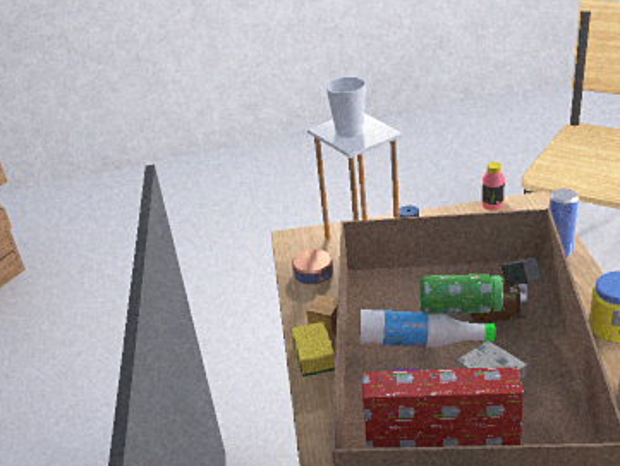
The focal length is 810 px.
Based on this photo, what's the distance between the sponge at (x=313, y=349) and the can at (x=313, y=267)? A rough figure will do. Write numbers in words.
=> Twenty-six centimetres
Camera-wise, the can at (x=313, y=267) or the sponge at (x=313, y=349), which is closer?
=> The sponge
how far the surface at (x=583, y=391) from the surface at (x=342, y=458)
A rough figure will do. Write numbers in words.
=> Forty-five centimetres
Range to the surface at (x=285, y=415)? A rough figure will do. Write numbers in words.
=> Two hundred thirty-three centimetres
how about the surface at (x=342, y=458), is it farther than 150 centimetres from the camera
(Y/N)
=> N
